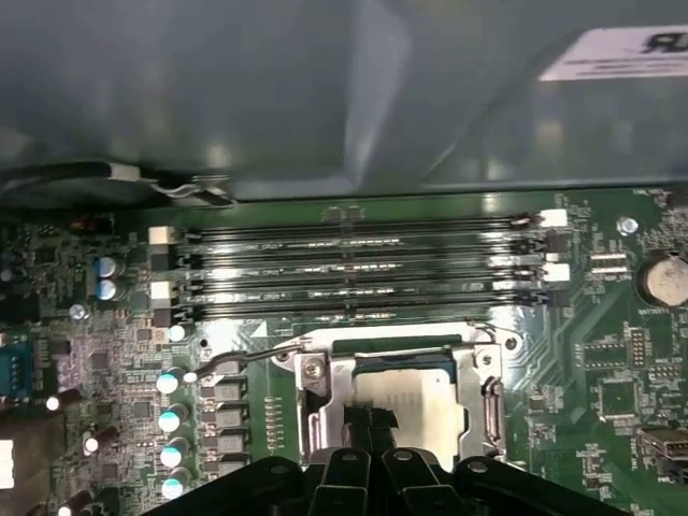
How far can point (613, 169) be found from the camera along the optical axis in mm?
157

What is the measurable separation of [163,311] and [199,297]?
17 mm

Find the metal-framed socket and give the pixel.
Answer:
[319, 388]

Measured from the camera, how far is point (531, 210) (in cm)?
17.8

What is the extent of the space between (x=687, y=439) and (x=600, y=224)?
3.65 inches

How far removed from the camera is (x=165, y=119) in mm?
97

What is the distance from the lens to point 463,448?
17.1 cm

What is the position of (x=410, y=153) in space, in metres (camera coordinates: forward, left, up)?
(0.121, -0.019, 0.032)

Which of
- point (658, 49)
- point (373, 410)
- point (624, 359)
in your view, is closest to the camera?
point (658, 49)

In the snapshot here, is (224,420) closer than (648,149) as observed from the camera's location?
No

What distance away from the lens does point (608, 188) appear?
0.591 feet

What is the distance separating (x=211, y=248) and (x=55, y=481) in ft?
0.381

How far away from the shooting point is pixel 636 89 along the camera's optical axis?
8.2cm

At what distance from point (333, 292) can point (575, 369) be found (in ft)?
0.354

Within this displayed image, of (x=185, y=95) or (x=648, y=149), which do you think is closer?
(x=185, y=95)

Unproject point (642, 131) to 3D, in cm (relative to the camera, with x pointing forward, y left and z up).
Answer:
(11.0, -7.8, 3.5)

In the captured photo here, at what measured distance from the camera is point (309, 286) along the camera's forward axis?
176 mm

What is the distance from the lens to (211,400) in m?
0.175

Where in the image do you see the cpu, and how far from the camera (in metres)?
[418, 390], 0.170 metres
